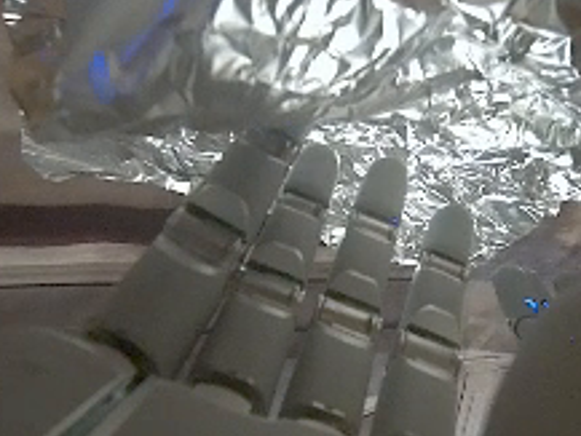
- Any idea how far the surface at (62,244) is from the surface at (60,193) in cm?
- 4 centimetres.
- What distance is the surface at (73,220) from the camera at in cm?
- 57 centimetres.
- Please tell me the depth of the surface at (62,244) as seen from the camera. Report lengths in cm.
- 57 centimetres.
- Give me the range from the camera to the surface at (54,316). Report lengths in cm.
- 58 centimetres.
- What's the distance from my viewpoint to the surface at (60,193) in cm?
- 57 centimetres.
